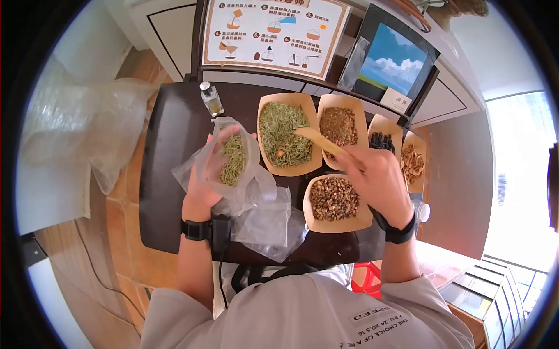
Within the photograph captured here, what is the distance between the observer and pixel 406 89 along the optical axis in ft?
1.19

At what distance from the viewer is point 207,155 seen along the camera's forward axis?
24.8 cm

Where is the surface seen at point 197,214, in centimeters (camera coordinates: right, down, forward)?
(-16.2, 4.6, 28.9)

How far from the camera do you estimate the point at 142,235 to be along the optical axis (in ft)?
6.45

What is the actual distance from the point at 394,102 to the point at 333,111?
0.21 m

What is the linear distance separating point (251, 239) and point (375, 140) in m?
0.37

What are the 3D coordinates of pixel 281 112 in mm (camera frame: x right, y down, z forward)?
(-12, -151, 336)

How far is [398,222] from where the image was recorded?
0.22 m

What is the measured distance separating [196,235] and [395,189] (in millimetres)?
335

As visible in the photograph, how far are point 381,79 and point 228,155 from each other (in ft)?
1.35

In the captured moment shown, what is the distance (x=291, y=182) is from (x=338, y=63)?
312 millimetres

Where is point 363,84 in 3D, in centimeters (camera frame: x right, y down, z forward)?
(19.2, -26.1, 36.6)

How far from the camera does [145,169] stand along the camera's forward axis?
1856 mm

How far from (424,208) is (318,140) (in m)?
0.37

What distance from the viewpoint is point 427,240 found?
4.209 ft

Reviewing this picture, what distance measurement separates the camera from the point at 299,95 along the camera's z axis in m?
0.34

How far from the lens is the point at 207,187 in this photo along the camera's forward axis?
0.27m

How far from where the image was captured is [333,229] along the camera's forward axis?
0.36 meters
